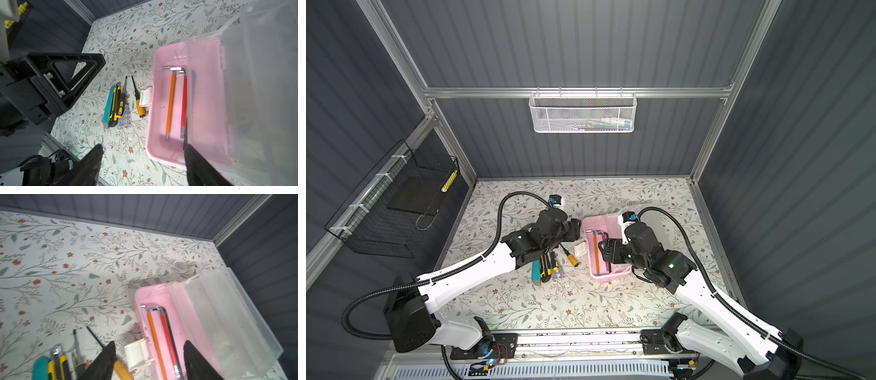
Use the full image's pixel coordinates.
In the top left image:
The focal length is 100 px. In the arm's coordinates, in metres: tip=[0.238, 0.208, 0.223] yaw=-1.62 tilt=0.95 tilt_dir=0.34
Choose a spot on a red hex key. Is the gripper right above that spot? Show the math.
Red hex key: pixel (183, 103)
Spot straight below the gripper: (181, 140)
Offset right in the picture ≈ 0.020 m
Offset up in the picture ≈ 0.087 m
Picture right, in the arm's axes = (cos(yaw), sin(yaw)) = (cos(-1.62), sin(-1.62)) = (-0.049, -0.999)
Picture up, in the arm's axes = (-sin(yaw), cos(yaw)) = (0.999, -0.049)
Move = offset right × picture right + offset up × picture up = 0.020 × (-0.049, -0.999) + 0.087 × (0.999, -0.049) = (0.086, -0.024) m
Target = tip + move = (0.238, 0.208) + (0.086, -0.024) = (0.324, 0.184) m
Length of the move = √(0.086² + (-0.024)²) = 0.089 m
Lined up (within 0.02 m)? 0.089 ≥ 0.02, so no
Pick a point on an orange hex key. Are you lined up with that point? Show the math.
Orange hex key: pixel (170, 103)
Spot straight below the gripper: (181, 140)
Offset right in the picture ≈ -0.016 m
Offset up in the picture ≈ 0.092 m
Picture right, in the arm's axes = (cos(yaw), sin(yaw)) = (cos(-1.62), sin(-1.62)) = (-0.049, -0.999)
Picture up, in the arm's axes = (-sin(yaw), cos(yaw)) = (0.999, -0.049)
Move = offset right × picture right + offset up × picture up = -0.016 × (-0.049, -0.999) + 0.092 × (0.999, -0.049) = (0.093, 0.011) m
Target = tip + move = (0.238, 0.208) + (0.093, 0.011) = (0.331, 0.219) m
Length of the move = √(0.093² + 0.011²) = 0.094 m
Lined up (within 0.02 m)? 0.094 ≥ 0.02, so no
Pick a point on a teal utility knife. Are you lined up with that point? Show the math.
Teal utility knife: pixel (109, 106)
Spot straight below the gripper: (181, 140)
Offset right in the picture ≈ -0.253 m
Offset up in the picture ≈ 0.113 m
Picture right, in the arm's axes = (cos(yaw), sin(yaw)) = (cos(-1.62), sin(-1.62)) = (-0.049, -0.999)
Picture up, in the arm's axes = (-sin(yaw), cos(yaw)) = (0.999, -0.049)
Move = offset right × picture right + offset up × picture up = -0.253 × (-0.049, -0.999) + 0.113 × (0.999, -0.049) = (0.125, 0.247) m
Target = tip + move = (0.238, 0.208) + (0.125, 0.247) = (0.363, 0.455) m
Length of the move = √(0.125² + 0.247²) = 0.277 m
Lined up (within 0.02 m)? 0.277 ≥ 0.02, so no
